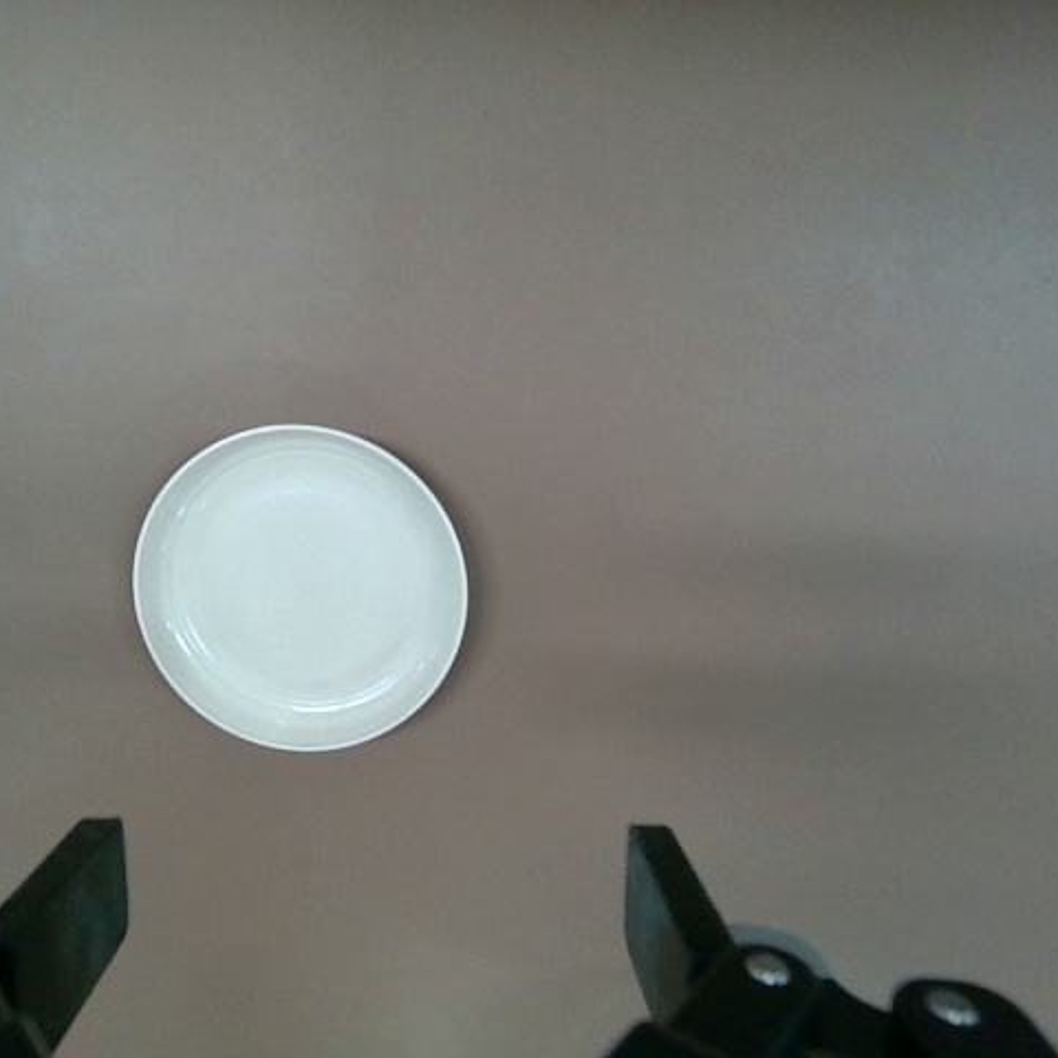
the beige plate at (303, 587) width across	0.200 m
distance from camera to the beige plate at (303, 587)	0.523 m
